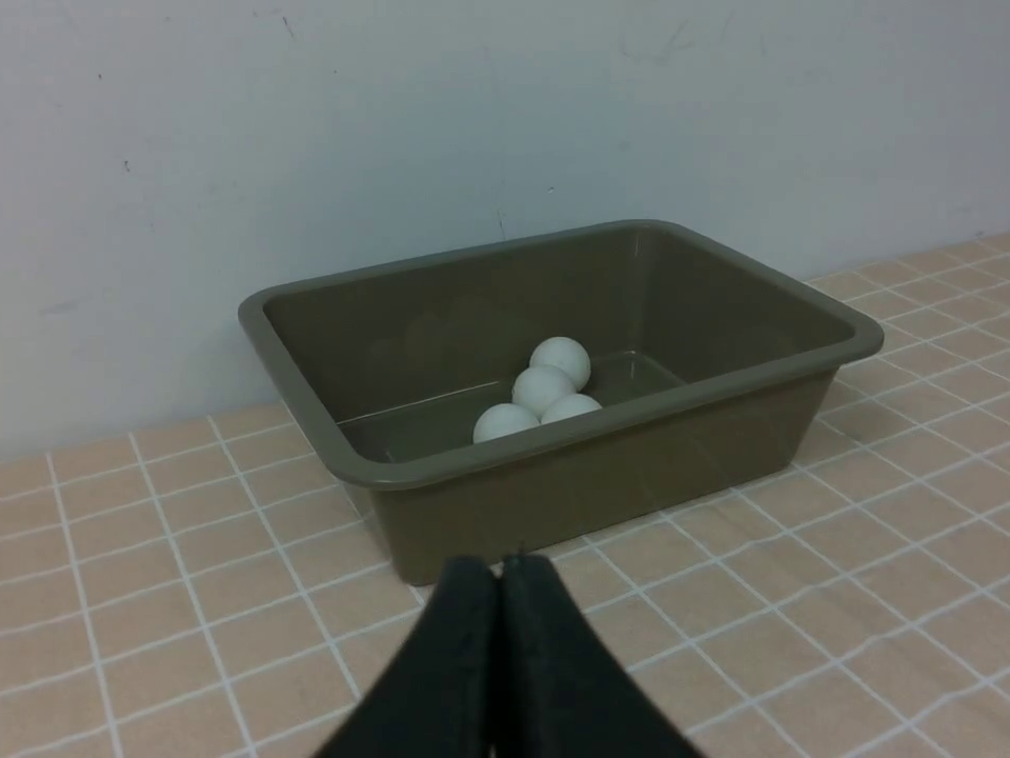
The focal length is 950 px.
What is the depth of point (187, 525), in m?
0.516
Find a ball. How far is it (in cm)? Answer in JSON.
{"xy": [561, 354], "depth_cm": 60.3}
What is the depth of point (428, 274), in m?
0.594
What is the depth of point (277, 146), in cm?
56.6
